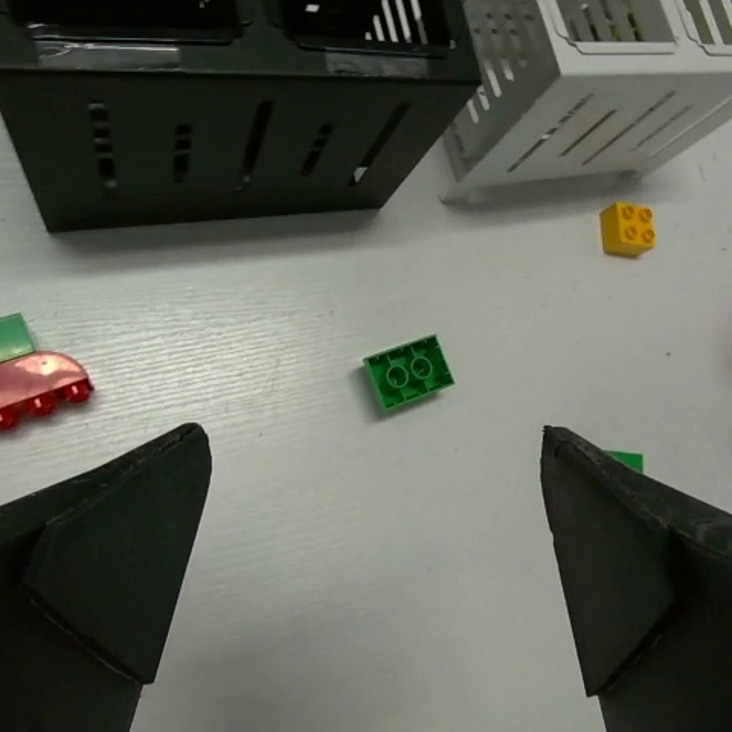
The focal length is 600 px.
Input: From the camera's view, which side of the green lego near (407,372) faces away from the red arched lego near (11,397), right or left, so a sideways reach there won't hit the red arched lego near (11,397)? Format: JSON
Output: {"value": "right"}
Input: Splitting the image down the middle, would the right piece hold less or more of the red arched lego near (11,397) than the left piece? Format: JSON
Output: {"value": "less"}
